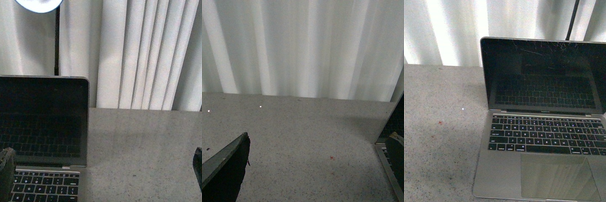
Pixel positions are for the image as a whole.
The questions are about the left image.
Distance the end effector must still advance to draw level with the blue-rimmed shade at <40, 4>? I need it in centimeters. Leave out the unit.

36.1

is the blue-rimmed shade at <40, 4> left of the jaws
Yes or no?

Yes.

